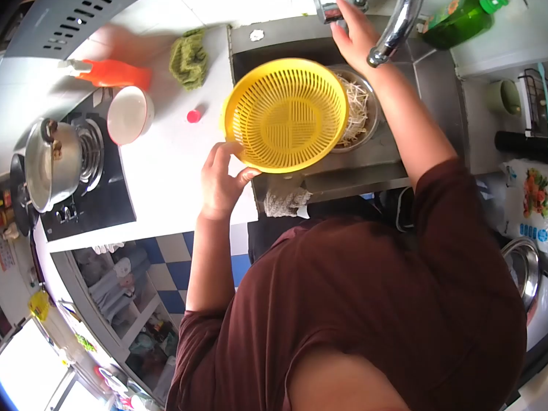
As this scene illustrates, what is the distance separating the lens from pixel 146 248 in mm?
1367

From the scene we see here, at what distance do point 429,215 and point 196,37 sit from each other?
0.566 m

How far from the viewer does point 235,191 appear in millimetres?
355

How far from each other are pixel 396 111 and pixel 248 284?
0.315 meters

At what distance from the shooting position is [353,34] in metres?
0.253

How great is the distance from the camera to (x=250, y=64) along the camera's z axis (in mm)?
502

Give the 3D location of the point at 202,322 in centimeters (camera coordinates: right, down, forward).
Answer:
(-11.5, 17.9, 30.6)

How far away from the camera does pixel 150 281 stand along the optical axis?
4.911 feet

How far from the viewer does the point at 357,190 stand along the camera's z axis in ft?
1.759

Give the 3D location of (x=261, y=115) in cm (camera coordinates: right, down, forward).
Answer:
(-2.7, -17.3, 41.2)

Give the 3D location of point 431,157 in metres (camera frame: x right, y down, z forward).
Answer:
(0.230, -0.073, 0.271)

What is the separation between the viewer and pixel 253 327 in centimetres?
21.7

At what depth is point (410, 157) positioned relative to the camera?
300mm

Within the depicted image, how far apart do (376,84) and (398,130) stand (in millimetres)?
79

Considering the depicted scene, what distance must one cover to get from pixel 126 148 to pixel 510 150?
1129 millimetres

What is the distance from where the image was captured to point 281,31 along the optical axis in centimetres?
40.9
